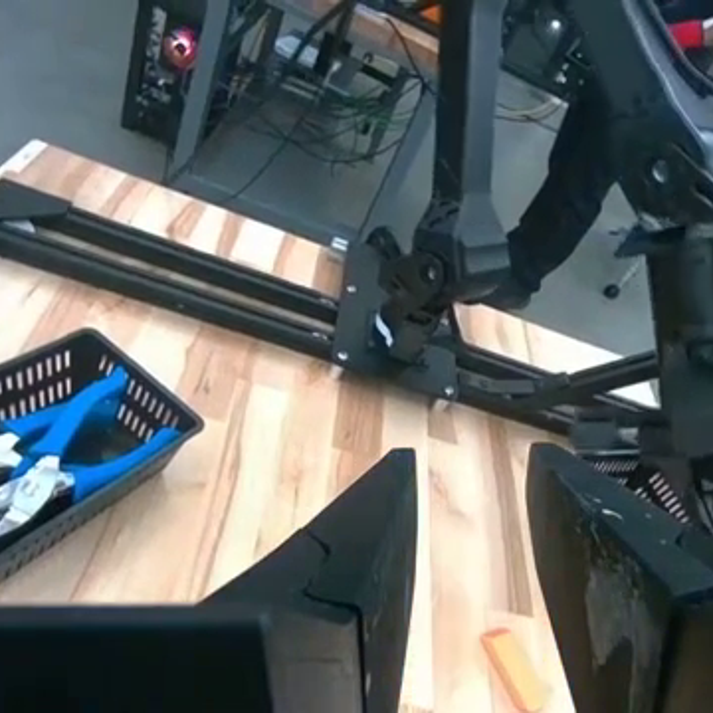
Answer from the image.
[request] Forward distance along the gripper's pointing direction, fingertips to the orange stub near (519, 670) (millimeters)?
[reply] 262 millimeters
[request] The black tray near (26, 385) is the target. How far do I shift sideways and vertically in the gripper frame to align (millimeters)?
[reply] left 276 millimeters, down 104 millimeters
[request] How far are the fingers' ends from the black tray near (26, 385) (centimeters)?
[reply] 42 centimeters
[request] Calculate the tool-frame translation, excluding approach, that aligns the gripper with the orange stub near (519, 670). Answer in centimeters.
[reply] right 6 centimeters, down 31 centimeters
